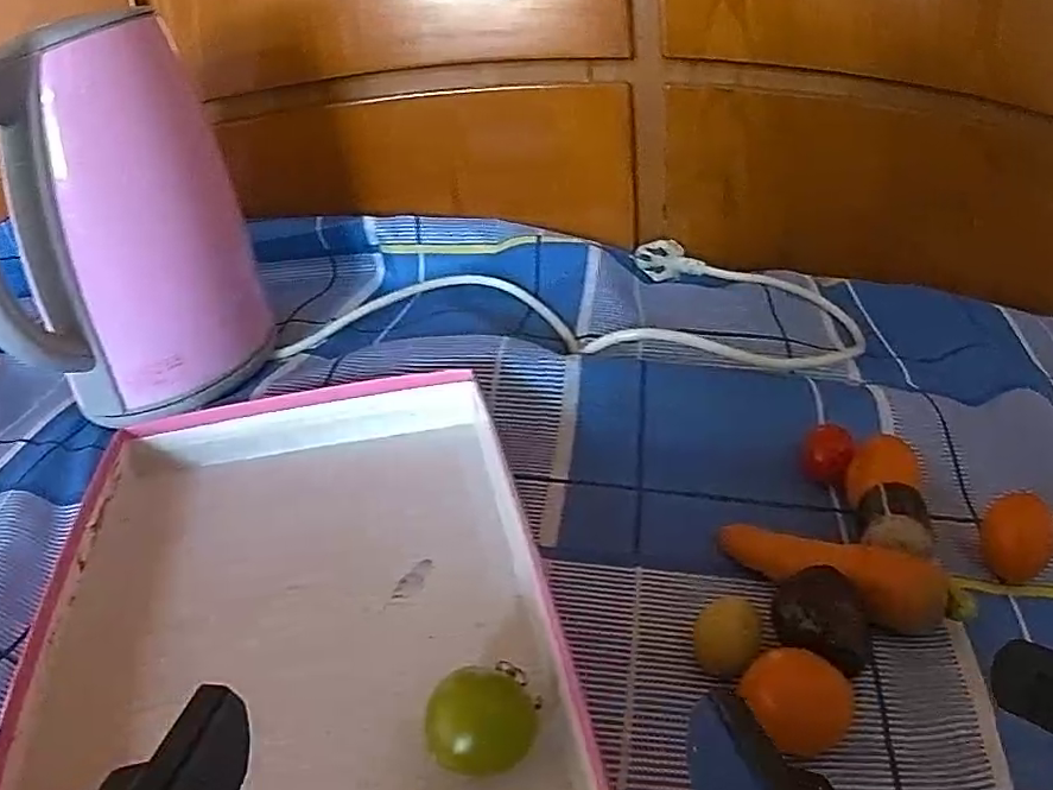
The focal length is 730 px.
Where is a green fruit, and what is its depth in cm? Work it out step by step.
Position in the image: (481, 719)
Opposite edges: (425, 721), (537, 721)
Size in the image = 537 − 425 = 112 px
Actual size ≈ 3.2 cm
Depth = focal length × actual size / size in the image = 730 × 3.2 / 112 = 20.9 cm
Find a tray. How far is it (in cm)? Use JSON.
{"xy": [316, 553], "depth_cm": 29.7}
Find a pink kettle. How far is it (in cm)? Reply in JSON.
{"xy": [131, 231], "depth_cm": 33.9}
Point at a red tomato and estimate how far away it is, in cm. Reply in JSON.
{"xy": [830, 446], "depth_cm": 30.9}
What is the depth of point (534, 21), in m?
0.426
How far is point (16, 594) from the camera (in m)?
0.291
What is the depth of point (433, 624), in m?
0.262
